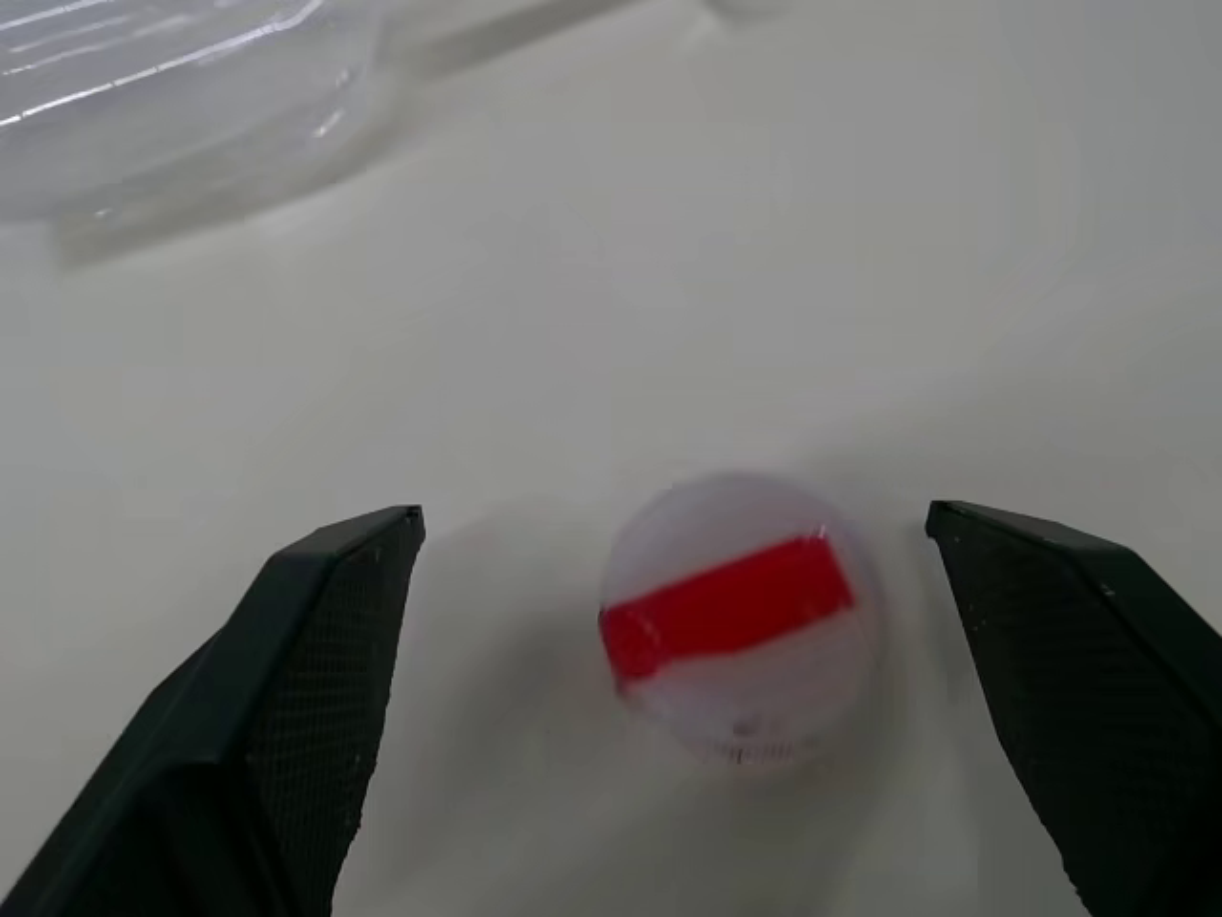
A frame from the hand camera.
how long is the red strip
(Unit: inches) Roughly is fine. 1 inch
